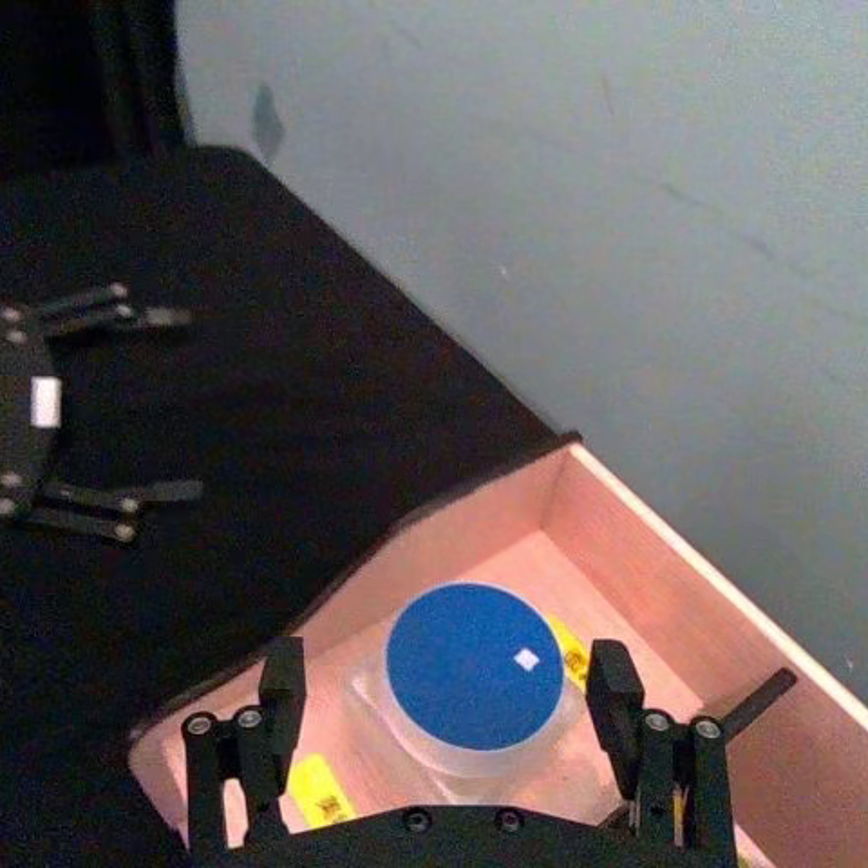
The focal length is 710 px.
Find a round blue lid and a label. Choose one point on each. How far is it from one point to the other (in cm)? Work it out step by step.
Round blue lid: at (474, 655), depth ≈ 20.5 cm
Label: at (320, 800), depth ≈ 22.9 cm
Gap in the image plane ≈ 7.2 cm
Depth gap = 22.9 − 20.5 = 2.4 cm
Total distance = √(gap in the image plane² + depth gap²) = √(7.2² + 2.4²) = 7.6 cm
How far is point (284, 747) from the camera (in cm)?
13.5
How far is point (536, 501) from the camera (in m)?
0.289
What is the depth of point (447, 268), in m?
0.514
